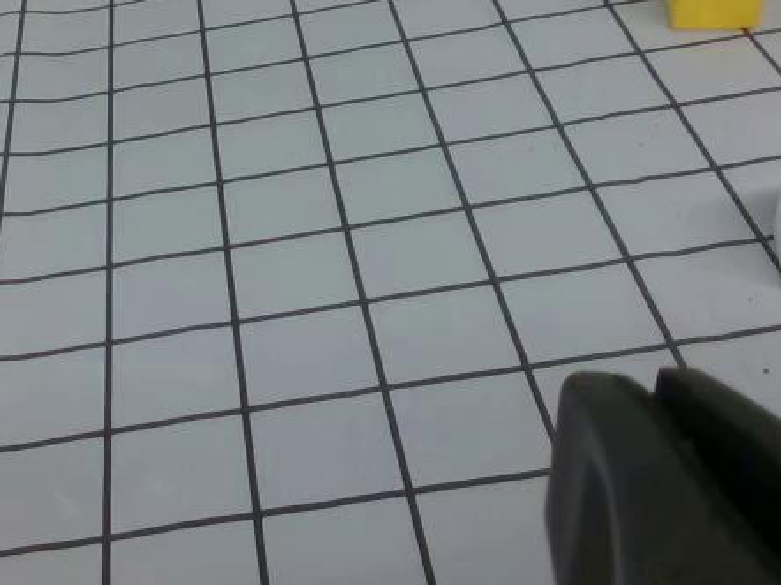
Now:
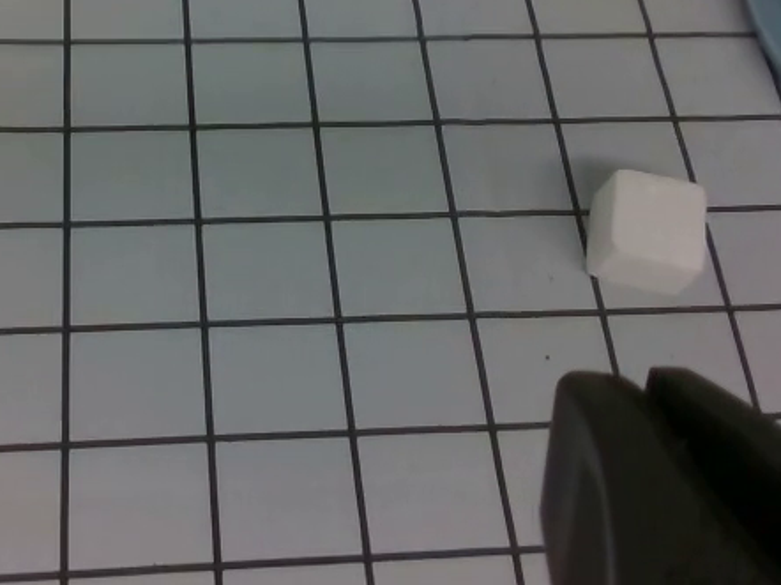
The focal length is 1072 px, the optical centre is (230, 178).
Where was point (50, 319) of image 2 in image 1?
[229, 401]
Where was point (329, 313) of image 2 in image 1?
[514, 363]
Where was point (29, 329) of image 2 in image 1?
[209, 414]
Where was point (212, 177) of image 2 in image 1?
[371, 264]
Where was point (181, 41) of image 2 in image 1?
[324, 165]
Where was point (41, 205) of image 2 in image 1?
[209, 310]
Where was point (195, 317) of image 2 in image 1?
[374, 383]
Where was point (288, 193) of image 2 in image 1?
[450, 266]
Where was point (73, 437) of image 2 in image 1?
[264, 506]
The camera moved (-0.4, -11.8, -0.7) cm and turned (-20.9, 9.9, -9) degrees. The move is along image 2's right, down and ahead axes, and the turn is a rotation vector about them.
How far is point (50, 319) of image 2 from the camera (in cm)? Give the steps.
Same point in image 1: (229, 401)
Lens distortion: small
With the camera's turn undone = (229, 401) rotated by (20.9, -9.9, 9) degrees = (37, -12)
Disparity in y = -12 − 319 = -331 px
Pixels from centre = -12 − 178 = -190 px
Depth = (focal length × move down − pixels from centre × move ahead) ÷ disparity = (1072 × (-11.8) − (-190) × (-0.7)) ÷ (-331) = (-12649.6 − 133) ÷ (-331) = -12782.6 ÷ (-331) = 38.6 cm
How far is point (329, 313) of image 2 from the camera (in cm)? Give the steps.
Same point in image 1: (514, 363)
Lens distortion: small
With the camera's turn undone = (514, 363) rotated by (20.9, -9.9, 9) degrees = (320, -5)
Disparity in y = -5 − 313 = -318 px
Pixels from centre = -5 − 178 = -183 px
Depth = (focal length × move down − pixels from centre × move ahead) ÷ disparity = (1072 × (-11.8) − (-183) × (-0.7)) ÷ (-318) = (-12649.6 − 128.1) ÷ (-318) = -12777.7 ÷ (-318) = 40.2 cm
